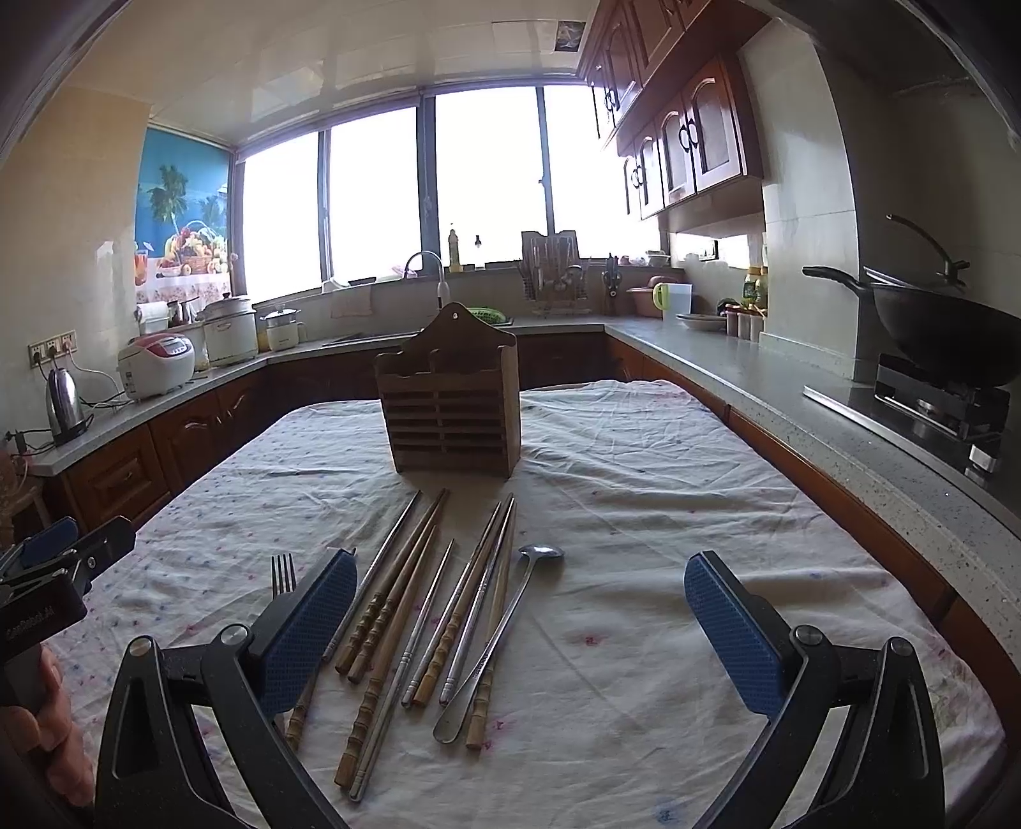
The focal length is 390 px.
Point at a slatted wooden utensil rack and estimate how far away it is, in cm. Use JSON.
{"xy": [448, 393], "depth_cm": 38.2}
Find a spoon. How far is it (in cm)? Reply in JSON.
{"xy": [448, 726], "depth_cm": 15.0}
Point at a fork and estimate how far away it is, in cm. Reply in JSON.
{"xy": [278, 562], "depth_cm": 27.0}
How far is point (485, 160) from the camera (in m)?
1.687
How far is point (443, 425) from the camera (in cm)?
39.8
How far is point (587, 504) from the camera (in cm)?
33.9
